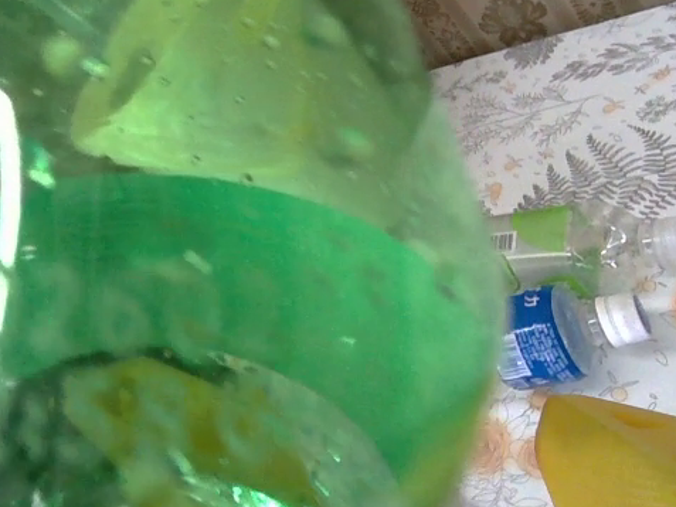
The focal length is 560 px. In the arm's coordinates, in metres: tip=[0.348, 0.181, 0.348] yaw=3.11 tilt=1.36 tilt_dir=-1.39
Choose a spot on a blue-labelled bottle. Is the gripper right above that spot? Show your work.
Blue-labelled bottle: at (559, 329)
Going straight down, the gripper lands: below the image
Error right in the image ≈ -0.008 m
Error up in the image ≈ 0.156 m
Image right, in the arm's axes = (cos(yaw), sin(yaw)) = (cos(3.11), sin(3.11)) = (-1.000, 0.032)
Image up, in the arm's axes = (-sin(yaw), cos(yaw)) = (-0.032, -1.000)
Move = error right × image right + error up × image up = -0.008 × (-1.000, 0.032) + 0.156 × (-0.032, -1.000) = (0.003, -0.156) m
Goal = tip + move = (0.348, 0.181) + (0.003, -0.156) = (0.351, 0.025) m
Length of the move = √(0.003² + (-0.156)²) = 0.156 m
Lined up (within 0.02 m)? 0.156 ≥ 0.02, so no
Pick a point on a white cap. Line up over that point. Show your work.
White cap: at (618, 312)
Going straight down, the gripper lands: below the image
Error right in the image ≈ 0.025 m
Error up in the image ≈ 0.158 m
Image right, in the arm's axes = (cos(yaw), sin(yaw)) = (cos(3.11), sin(3.11)) = (-1.000, 0.032)
Image up, in the arm's axes = (-sin(yaw), cos(yaw)) = (-0.032, -1.000)
Move = error right × image right + error up × image up = 0.025 × (-1.000, 0.032) + 0.158 × (-0.032, -1.000) = (-0.030, -0.157) m
Goal = tip + move = (0.348, 0.181) + (-0.030, -0.157) = (0.318, 0.024) m
Length of the move = √((-0.030)² + (-0.157)²) = 0.160 m
Lined up already (within 0.02 m)? 0.160 ≥ 0.02, so no
